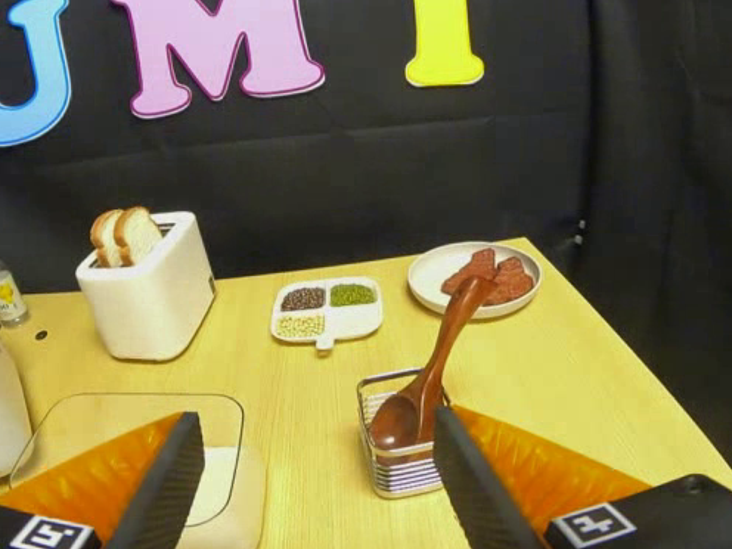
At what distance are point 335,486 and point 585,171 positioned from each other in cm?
86.5

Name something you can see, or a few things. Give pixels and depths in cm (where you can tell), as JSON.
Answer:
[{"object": "clear rice container", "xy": [222, 498]}, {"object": "white toaster", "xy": [152, 294], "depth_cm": 55.6}, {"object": "wooden spoon", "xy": [437, 353], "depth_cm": 39.8}, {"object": "wire chopstick holder", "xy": [403, 471]}]

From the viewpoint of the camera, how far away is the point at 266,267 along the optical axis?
35.80 inches

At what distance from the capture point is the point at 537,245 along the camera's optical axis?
998 mm

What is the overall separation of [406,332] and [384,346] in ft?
0.131

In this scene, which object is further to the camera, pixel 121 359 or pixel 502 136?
pixel 502 136

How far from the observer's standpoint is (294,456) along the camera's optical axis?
446 mm

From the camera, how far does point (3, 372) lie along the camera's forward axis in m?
0.414

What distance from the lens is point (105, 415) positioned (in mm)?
445

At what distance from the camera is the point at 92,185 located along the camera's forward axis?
2.487 feet

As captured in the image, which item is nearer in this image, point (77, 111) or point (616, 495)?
point (616, 495)

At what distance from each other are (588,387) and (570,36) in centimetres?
75.4

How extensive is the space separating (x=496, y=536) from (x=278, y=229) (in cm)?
82.4

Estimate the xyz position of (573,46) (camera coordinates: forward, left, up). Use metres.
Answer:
(0.784, -0.441, 0.499)

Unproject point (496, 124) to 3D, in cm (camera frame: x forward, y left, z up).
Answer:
(83.9, -25.9, 31.7)

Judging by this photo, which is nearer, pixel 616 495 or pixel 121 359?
pixel 616 495

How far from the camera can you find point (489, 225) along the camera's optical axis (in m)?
0.947

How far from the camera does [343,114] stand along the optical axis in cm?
78.1
